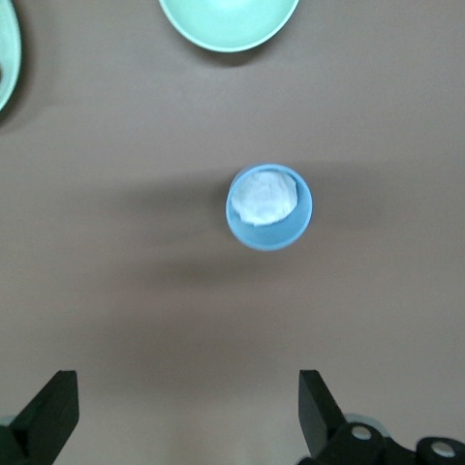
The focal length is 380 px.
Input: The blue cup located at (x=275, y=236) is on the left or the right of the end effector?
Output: Hmm, right.
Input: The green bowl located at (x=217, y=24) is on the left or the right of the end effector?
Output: Hmm, right.
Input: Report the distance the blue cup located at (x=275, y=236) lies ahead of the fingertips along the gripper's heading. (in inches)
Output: 9.5 in in the pointing direction.
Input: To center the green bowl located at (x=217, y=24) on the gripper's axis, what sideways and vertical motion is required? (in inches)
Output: You'd move 0.6 in right and 10.1 in up.
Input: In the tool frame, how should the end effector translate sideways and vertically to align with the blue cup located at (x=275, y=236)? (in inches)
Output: You'd move 3.0 in right and 1.6 in up.
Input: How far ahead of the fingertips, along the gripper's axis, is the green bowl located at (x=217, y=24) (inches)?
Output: Around 9.3 in forward.
